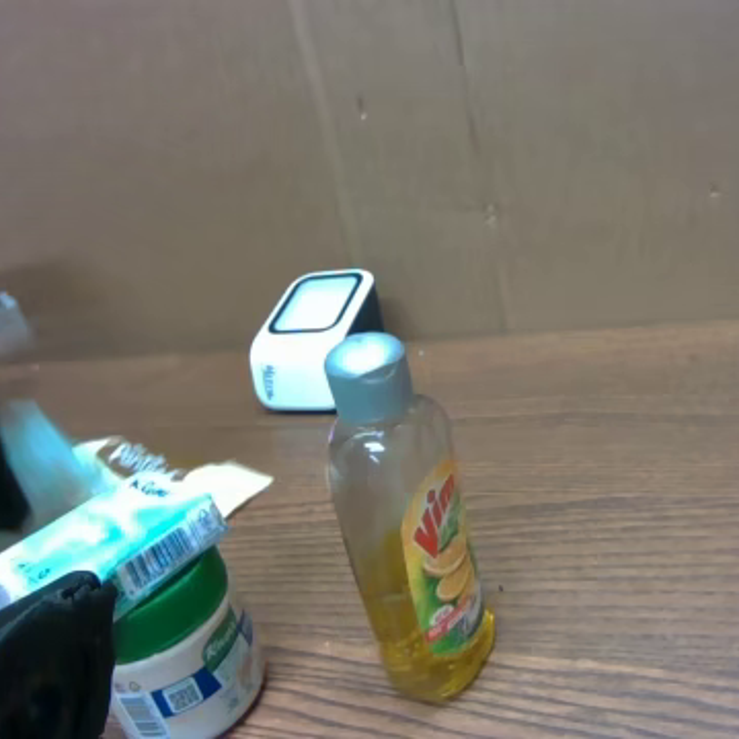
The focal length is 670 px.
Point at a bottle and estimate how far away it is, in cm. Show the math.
Position in the image: (395, 489)
Edges: (341, 530), (460, 503)
Span in the image = sqrt((460 - 341)^2 + (530 - 503)^2) = 122 px
Physical span ≈ 4.9 cm
Depth = focal length * physical span / span in the image = 670 * 4.9 / 122 = 26.9 cm
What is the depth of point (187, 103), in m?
0.637
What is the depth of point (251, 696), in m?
0.305
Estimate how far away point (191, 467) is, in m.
0.525
